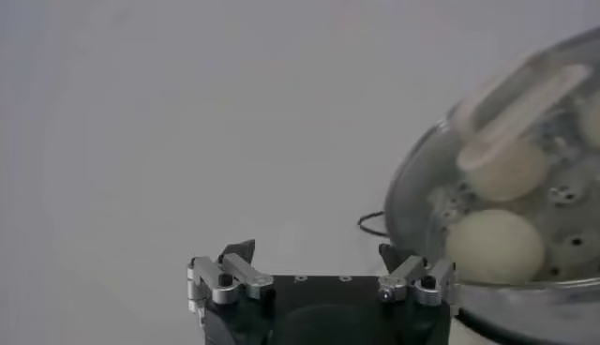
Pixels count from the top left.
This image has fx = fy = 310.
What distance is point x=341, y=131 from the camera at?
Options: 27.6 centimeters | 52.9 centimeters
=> 52.9 centimeters
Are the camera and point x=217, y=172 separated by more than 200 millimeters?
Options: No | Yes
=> Yes
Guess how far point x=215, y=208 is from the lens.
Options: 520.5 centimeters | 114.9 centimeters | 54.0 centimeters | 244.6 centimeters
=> 54.0 centimeters
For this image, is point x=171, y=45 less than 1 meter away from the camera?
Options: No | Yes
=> Yes
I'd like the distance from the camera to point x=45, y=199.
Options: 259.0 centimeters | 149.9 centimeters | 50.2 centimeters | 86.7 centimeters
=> 50.2 centimeters
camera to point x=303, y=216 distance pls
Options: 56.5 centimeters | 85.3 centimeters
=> 56.5 centimeters
